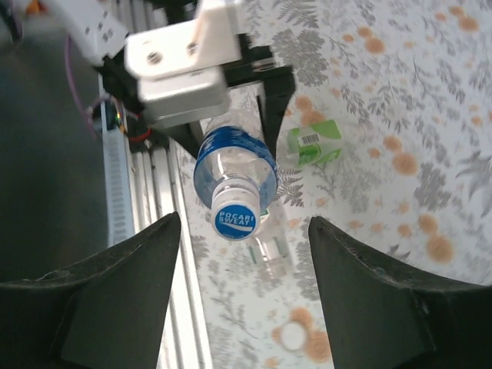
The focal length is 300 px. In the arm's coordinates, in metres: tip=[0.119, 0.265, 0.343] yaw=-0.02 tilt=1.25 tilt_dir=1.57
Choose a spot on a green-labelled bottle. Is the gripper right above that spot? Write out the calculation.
Green-labelled bottle: pixel (316, 141)
Going straight down, the gripper lands at: (247, 238)
Error right in the picture ≈ 0.094 m
Error up in the picture ≈ 0.201 m
Picture right, in the arm's axes = (cos(yaw), sin(yaw)) = (cos(-0.02), sin(-0.02)) = (1.000, -0.020)
Picture up, in the arm's axes = (-sin(yaw), cos(yaw)) = (0.020, 1.000)
Move = error right * picture right + error up * picture up = 0.094 * (1.000, -0.020) + 0.201 * (0.020, 1.000) = (0.098, 0.199) m
New position = tip + move = (0.119, 0.265) + (0.098, 0.199) = (0.217, 0.464) m
Distance to move = sqrt(0.098^2 + 0.199^2) = 0.222 m
Lined up (within 0.02 m)? 0.222 >= 0.02, so no
